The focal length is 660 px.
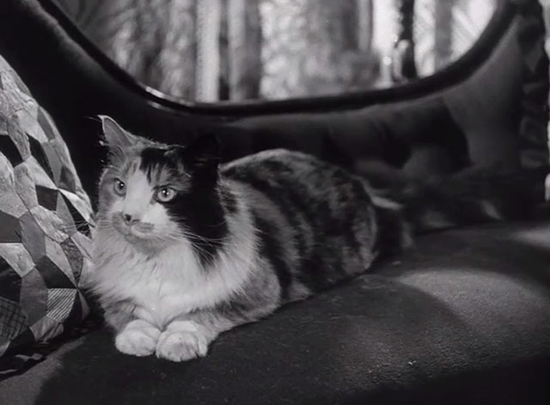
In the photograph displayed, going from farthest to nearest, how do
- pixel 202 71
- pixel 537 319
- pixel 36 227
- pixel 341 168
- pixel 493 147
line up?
pixel 202 71 > pixel 493 147 > pixel 341 168 > pixel 537 319 > pixel 36 227

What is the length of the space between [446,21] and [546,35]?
1238 millimetres

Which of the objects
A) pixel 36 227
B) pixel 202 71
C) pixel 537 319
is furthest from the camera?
pixel 202 71

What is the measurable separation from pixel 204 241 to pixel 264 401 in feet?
0.84

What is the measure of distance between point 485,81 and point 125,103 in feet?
3.31

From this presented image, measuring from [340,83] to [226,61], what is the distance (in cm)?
55

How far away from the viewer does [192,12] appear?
285 centimetres

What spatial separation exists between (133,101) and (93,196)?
28 centimetres

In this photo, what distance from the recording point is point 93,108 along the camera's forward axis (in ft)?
3.66

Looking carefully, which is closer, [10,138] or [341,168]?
[10,138]

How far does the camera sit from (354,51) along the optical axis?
3.10 metres

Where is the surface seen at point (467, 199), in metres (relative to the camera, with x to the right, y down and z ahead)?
(0.46, -0.01, 1.56)

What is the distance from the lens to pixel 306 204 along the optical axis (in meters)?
1.23

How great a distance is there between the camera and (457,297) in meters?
1.03

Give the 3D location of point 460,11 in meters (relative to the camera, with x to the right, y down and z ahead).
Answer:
(0.86, -0.88, 3.03)

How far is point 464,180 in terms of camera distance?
1.58 metres

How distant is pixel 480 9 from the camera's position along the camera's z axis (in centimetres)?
293

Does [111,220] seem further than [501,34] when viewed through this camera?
No

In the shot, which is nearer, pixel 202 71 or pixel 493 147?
pixel 493 147

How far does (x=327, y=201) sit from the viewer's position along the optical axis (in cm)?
127

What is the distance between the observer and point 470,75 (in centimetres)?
176

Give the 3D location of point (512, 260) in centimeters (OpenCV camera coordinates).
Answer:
(45, 11, 123)

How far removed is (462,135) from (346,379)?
1.04 meters
